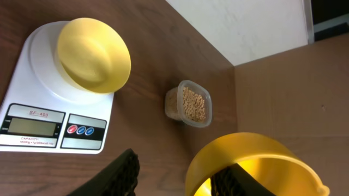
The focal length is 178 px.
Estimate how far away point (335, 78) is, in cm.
71.6
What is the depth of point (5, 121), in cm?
22.6
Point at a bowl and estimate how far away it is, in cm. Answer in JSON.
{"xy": [92, 54], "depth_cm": 30.8}
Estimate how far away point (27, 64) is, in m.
0.25
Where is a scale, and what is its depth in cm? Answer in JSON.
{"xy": [24, 87], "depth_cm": 24.3}
